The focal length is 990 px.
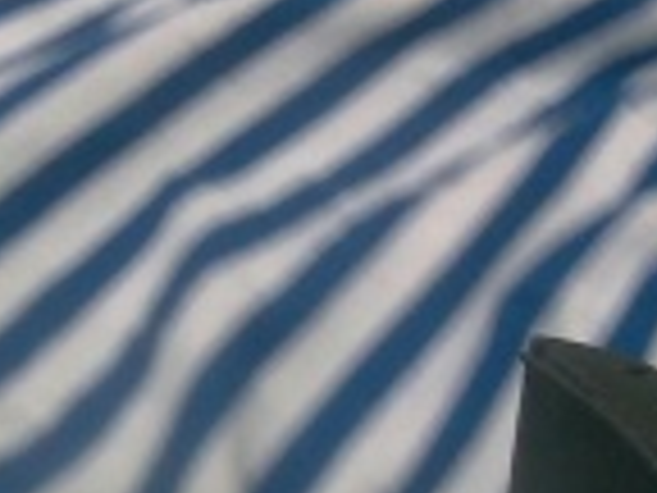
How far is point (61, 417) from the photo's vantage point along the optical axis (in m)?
0.153

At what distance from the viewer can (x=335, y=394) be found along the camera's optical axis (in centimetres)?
17.1

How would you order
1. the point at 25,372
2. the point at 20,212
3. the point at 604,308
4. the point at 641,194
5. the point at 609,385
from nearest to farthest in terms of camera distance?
the point at 609,385 → the point at 25,372 → the point at 20,212 → the point at 604,308 → the point at 641,194

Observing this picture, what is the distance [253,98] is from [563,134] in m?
0.069

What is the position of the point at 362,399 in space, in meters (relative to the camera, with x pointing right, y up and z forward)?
(0.005, -0.026, 0.172)

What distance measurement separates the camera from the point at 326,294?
0.612ft

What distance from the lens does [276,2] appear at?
0.243m

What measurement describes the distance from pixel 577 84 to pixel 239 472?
0.140 m

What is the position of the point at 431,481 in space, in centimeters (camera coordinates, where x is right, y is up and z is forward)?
(1.6, -3.8, 16.4)

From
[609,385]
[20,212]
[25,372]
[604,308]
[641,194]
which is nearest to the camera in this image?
[609,385]

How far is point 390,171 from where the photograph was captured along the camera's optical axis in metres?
0.215

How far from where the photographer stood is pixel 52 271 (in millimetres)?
172

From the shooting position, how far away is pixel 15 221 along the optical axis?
0.177 meters

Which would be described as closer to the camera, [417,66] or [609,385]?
[609,385]

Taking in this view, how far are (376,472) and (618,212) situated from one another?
0.296ft

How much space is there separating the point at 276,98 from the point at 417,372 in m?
0.074

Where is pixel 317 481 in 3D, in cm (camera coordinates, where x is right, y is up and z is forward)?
(-0.2, -3.7, 15.8)

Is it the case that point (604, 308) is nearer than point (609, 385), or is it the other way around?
point (609, 385)

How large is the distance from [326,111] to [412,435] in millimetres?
82

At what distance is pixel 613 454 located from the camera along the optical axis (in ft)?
0.293

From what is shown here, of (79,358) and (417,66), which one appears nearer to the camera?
(79,358)

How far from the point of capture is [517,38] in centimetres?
25.8

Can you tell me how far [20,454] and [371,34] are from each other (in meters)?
0.139
